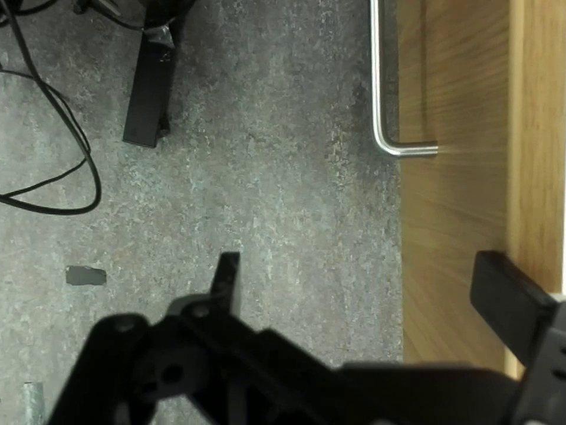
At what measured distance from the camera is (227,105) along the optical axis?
943 mm

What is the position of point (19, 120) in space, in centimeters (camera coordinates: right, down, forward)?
(-58.7, -20.5, 94.6)

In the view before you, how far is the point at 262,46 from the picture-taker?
3.036 feet

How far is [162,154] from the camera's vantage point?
957mm

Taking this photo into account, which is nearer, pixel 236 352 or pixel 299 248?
pixel 236 352

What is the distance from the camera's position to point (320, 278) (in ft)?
3.248

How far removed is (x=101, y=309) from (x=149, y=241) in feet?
0.657

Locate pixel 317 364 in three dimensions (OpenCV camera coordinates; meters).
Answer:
(0.007, 0.031, 0.089)

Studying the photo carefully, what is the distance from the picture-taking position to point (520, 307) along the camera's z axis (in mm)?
131

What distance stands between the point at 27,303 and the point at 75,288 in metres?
0.121

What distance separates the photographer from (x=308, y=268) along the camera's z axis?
98.7cm

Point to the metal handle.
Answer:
(377, 88)

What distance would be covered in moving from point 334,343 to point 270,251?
0.866 feet

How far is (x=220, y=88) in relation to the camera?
3.077ft

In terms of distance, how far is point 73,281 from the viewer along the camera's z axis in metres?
0.988

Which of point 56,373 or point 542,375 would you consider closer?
point 542,375

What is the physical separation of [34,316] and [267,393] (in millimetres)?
1104

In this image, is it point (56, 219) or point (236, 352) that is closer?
point (236, 352)
